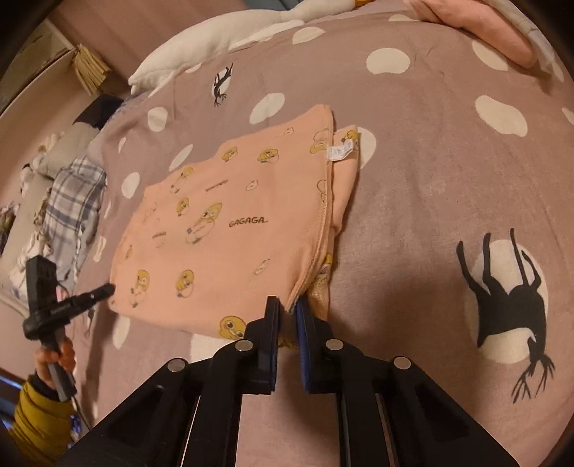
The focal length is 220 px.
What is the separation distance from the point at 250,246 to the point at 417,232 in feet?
0.37

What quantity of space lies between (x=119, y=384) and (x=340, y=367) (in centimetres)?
28.5

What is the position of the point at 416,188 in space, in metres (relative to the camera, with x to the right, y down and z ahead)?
(0.090, -0.041, 0.130)

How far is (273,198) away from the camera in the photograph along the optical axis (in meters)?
0.17

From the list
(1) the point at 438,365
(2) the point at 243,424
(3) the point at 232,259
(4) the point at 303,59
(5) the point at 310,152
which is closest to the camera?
(1) the point at 438,365

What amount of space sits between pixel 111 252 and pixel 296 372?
1.510ft

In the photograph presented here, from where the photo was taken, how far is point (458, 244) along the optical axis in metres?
0.10

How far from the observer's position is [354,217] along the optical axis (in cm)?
14.5

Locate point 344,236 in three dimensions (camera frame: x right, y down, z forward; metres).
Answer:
(0.038, -0.007, 0.142)

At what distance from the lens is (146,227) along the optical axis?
0.894 feet

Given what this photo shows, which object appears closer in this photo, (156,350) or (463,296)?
(463,296)

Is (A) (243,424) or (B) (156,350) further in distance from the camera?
(B) (156,350)

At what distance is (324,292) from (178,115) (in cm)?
51.7

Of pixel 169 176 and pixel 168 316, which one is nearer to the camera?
pixel 168 316

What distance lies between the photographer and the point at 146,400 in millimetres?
48

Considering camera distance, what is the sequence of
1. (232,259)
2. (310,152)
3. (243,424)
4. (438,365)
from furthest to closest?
(310,152) > (232,259) > (243,424) > (438,365)

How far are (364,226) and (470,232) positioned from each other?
71 mm

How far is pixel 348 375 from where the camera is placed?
2.44 inches

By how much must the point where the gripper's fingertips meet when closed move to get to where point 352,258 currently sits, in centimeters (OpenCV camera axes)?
(3.9, -3.0, 0.3)

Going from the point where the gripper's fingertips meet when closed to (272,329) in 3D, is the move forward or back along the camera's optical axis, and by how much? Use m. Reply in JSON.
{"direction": "back", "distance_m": 0.036}

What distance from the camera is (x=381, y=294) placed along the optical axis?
114 mm

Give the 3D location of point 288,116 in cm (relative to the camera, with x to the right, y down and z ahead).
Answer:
(0.3, -17.1, 25.3)

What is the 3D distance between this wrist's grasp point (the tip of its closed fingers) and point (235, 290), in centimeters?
3.9

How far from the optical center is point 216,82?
0.36 meters

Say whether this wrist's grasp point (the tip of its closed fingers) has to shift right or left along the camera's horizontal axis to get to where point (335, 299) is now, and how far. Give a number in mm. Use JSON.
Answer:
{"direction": "right", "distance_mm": 28}

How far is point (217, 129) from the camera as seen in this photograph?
13.40 inches
